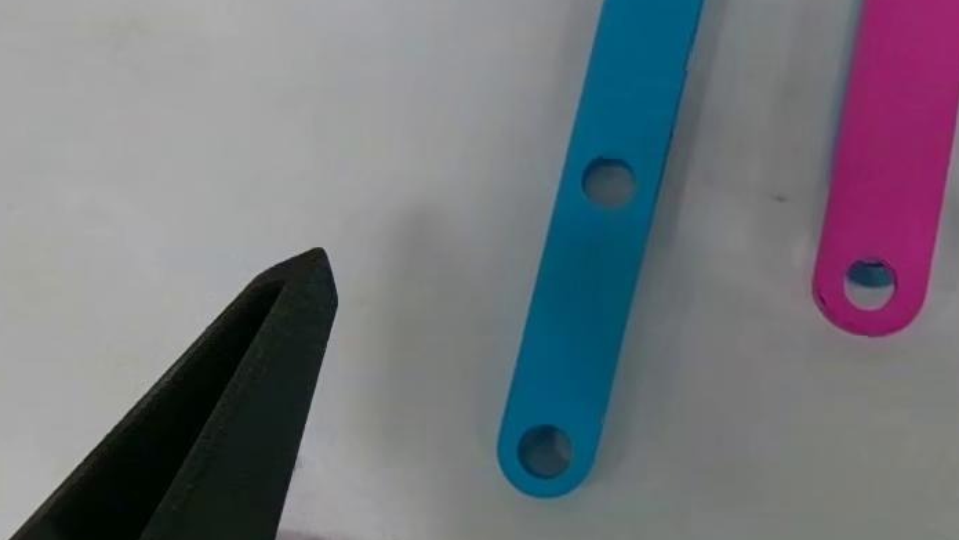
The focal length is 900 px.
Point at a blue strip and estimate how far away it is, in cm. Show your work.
Position in the image: (556, 403)
Endpoints: (560, 178), (655, 201)
Size in pixels = √((655 - 560)² + (201 - 178)²) = 98 px
Real size ≈ 1.8 cm
Distance from the camera = focal length · real size / size in pixels = 900 · 1.8 / 98 = 16.5 cm
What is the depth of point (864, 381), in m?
0.172
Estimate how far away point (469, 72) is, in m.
0.178
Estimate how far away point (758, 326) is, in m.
0.173
